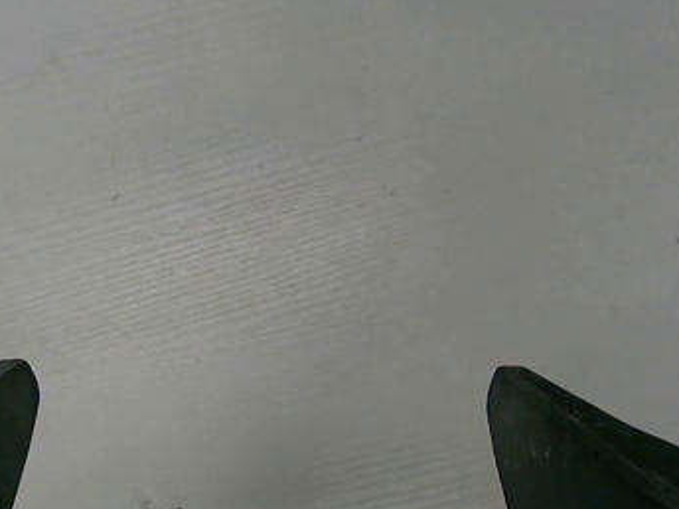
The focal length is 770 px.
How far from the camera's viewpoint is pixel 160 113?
31.5 centimetres

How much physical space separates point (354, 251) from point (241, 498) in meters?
0.11

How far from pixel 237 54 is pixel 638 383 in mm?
210

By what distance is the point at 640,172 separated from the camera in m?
0.32

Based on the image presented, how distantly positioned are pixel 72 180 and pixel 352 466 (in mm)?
162

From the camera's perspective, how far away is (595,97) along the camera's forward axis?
1.070 feet

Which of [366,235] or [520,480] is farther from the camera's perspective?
[366,235]

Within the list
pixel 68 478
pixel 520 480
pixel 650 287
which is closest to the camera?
pixel 520 480

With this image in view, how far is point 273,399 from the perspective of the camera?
1.001 feet

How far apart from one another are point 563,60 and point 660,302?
0.350 feet

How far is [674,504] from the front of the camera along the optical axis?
0.08 meters

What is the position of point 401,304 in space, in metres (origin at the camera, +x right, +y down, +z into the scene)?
(0.025, 0.020, 0.312)

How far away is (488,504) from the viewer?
0.31 m

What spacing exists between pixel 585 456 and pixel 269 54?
0.25 m

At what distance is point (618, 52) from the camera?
329 millimetres

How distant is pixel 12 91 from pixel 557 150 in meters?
0.23

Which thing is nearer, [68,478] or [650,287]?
[68,478]

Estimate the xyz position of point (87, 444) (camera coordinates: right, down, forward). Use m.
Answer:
(-0.100, 0.076, 0.298)

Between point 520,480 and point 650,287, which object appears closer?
point 520,480

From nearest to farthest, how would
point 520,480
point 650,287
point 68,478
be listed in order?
1. point 520,480
2. point 68,478
3. point 650,287

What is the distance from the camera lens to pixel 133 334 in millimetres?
304

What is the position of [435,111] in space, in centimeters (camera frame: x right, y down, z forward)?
(3.9, -5.8, 32.2)

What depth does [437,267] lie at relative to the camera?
0.32 metres
